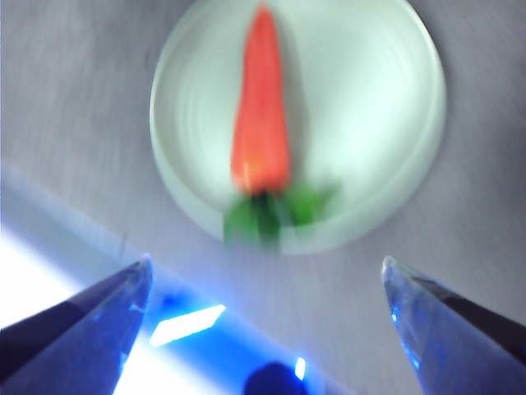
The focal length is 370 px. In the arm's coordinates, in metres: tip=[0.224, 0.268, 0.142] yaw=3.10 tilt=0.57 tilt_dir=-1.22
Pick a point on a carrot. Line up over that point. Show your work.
Carrot: pixel (261, 123)
Spot straight below the gripper: (313, 261)
Error right in the image ≈ -0.029 m
Error up in the image ≈ 0.090 m
Image right, in the arm's axes = (cos(yaw), sin(yaw)) = (cos(3.10), sin(3.10)) = (-0.999, 0.042)
Image up, in the arm's axes = (-sin(yaw), cos(yaw)) = (-0.042, -0.999)
Move = error right × image right + error up × image up = -0.029 × (-0.999, 0.042) + 0.090 × (-0.042, -0.999) = (0.025, -0.091) m
Goal = tip + move = (0.224, 0.268) + (0.025, -0.091) = (0.249, 0.177) m
Length of the move = √(0.025² + (-0.091)²) = 0.094 m
Lined up before the move (within 0.02 m)? 0.094 ≥ 0.02, so no
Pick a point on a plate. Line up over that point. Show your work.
Plate: pixel (370, 91)
Spot straight below the gripper: (313, 261)
Error right in the image ≈ 0.041 m
Error up in the image ≈ 0.118 m
Image right, in the arm's axes = (cos(yaw), sin(yaw)) = (cos(3.10), sin(3.10)) = (-0.999, 0.042)
Image up, in the arm's axes = (-sin(yaw), cos(yaw)) = (-0.042, -0.999)
Move = error right × image right + error up × image up = 0.041 × (-0.999, 0.042) + 0.118 × (-0.042, -0.999) = (-0.046, -0.116) m
Goal = tip + move = (0.224, 0.268) + (-0.046, -0.116) = (0.178, 0.152) m
Length of the move = √((-0.046)² + (-0.116)²) = 0.125 m
Lined up before the move (within 0.02 m)? 0.125 ≥ 0.02, so no
